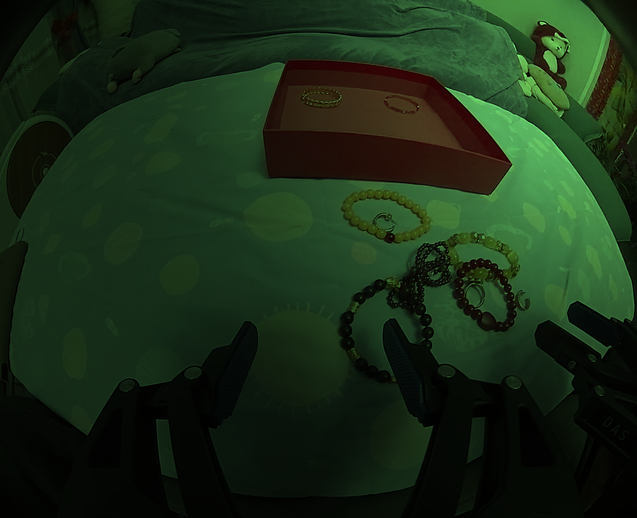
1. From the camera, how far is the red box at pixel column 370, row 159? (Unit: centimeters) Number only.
19.1
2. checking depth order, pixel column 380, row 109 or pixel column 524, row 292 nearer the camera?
pixel column 524, row 292
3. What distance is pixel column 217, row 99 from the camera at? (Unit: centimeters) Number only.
30.1
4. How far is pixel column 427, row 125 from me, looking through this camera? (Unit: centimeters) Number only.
28.1
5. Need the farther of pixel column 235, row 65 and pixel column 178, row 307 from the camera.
pixel column 235, row 65
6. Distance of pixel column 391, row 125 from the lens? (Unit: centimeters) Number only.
27.0
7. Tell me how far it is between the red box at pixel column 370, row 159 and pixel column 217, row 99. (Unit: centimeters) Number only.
28.3
